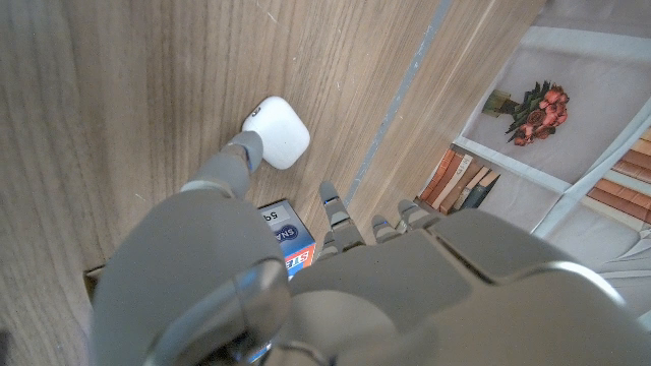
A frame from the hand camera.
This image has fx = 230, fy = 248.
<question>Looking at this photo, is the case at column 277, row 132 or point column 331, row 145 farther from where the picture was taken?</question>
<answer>Point column 331, row 145, I'd say.</answer>
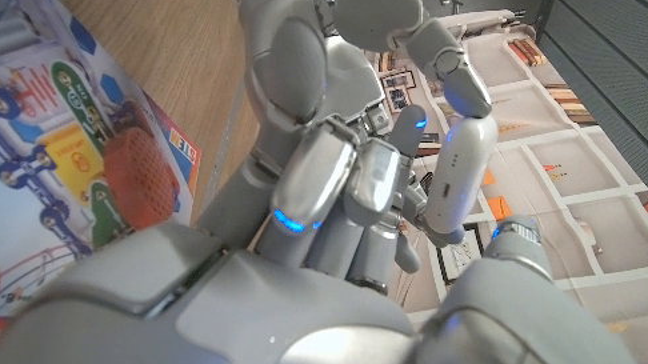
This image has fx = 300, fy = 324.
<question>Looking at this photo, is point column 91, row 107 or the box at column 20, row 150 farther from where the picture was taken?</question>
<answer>Point column 91, row 107, I'd say.</answer>
